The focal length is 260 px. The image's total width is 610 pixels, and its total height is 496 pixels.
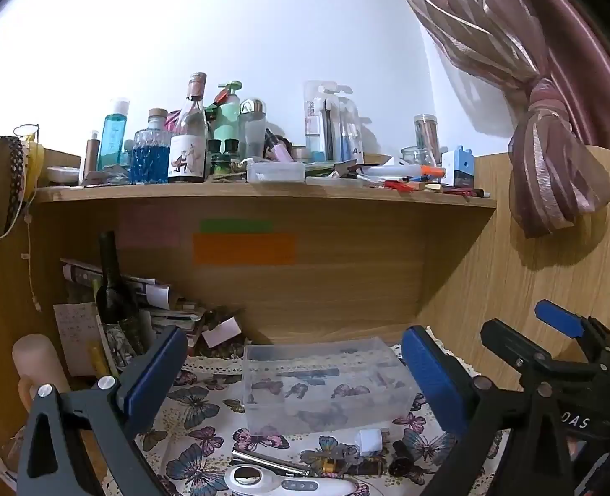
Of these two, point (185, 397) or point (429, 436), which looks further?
point (185, 397)

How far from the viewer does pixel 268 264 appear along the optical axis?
1.707 ft

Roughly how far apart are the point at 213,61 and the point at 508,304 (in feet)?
2.471

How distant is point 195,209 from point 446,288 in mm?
549

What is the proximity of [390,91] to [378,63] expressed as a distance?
0.281 feet

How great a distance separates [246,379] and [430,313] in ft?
1.432

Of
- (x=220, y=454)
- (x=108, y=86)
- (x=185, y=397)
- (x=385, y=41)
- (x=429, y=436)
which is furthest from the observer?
(x=385, y=41)

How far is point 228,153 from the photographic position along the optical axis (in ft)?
1.175

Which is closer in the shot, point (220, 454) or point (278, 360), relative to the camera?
point (220, 454)

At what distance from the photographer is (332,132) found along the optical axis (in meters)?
0.462

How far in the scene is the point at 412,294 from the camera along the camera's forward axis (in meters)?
0.595

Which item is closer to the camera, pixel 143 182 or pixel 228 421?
pixel 143 182

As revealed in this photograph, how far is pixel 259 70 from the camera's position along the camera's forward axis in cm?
46.5

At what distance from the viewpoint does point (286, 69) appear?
0.476 m

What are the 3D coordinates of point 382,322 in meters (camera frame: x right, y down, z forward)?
(0.192, 0.180, 0.593)

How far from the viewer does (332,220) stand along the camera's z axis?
0.530m

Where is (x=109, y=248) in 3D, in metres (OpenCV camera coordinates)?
(-0.283, -0.001, 0.295)

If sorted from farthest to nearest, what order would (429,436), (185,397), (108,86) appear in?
(108,86) → (185,397) → (429,436)

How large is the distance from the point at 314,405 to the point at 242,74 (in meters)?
0.627

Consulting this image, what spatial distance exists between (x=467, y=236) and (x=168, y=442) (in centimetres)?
61.9

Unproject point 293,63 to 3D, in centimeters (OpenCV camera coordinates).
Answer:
(-2.2, -41.9, 47.5)

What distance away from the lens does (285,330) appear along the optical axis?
0.549 m

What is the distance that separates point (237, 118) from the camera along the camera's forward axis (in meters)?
0.377
